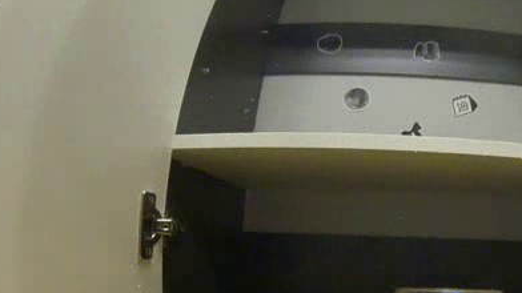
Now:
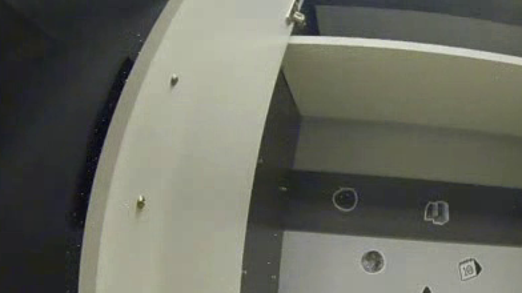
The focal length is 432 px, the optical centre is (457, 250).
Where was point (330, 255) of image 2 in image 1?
[312, 93]
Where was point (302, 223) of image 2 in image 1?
[284, 67]
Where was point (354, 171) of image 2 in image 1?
[341, 20]
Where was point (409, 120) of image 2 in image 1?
out of view
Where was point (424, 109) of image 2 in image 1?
out of view
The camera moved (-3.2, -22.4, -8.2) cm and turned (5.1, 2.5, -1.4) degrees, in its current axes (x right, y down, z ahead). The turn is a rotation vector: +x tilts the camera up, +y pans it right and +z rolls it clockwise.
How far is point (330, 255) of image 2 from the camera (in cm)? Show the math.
Match in image 1: (312, 93)
Lens distortion: too large to triangulate
Depth by eye ≈ 67.9 cm
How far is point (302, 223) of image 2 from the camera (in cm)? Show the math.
Match in image 1: (284, 67)
Lens distortion: too large to triangulate
Depth by eye ≈ 67.2 cm
